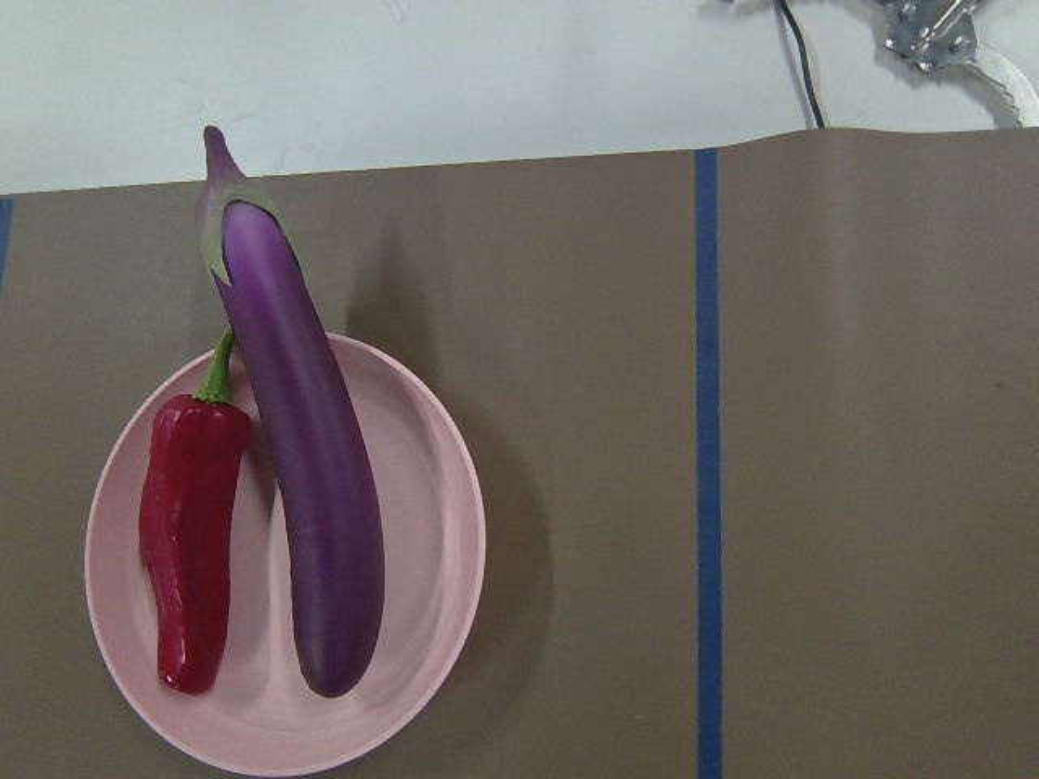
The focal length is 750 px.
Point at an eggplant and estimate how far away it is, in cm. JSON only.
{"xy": [319, 455], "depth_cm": 30.0}
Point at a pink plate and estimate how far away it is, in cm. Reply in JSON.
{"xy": [262, 723], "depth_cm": 34.7}
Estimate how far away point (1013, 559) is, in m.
0.31
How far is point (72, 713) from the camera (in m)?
0.39
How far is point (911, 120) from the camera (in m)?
0.44
